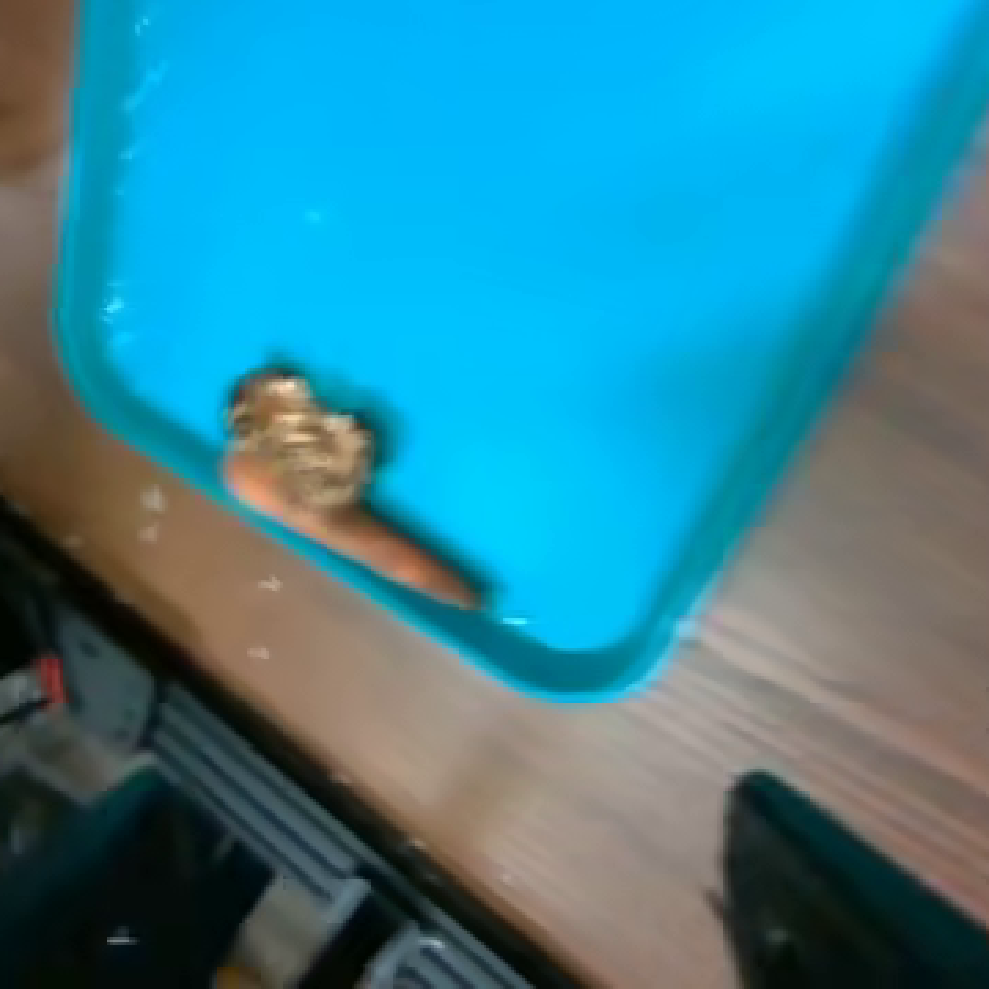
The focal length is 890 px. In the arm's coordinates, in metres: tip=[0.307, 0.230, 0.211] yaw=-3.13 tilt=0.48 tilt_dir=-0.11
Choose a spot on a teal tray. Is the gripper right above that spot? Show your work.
Teal tray: pixel (548, 215)
Going straight down, the gripper lands at: (774, 379)
Gap right in the image ≈ -0.077 m
Gap up in the image ≈ 0.045 m
Image right, in the arm's axes = (cos(yaw), sin(yaw)) = (cos(-3.13), sin(-3.13)) = (-1.000, -0.012)
Image up, in the arm's axes = (-sin(yaw), cos(yaw)) = (0.012, -1.000)
Move = gap right * image right + gap up * image up = -0.077 * (-1.000, -0.012) + 0.045 * (0.012, -1.000) = (0.078, -0.044) m
Goal = tip + move = (0.307, 0.230) + (0.078, -0.044) = (0.385, 0.186) m
Length of the move = sqrt(0.078^2 + (-0.044)^2) = 0.090 m
Lined up (within 0.02 m)? 0.090 >= 0.02, so no
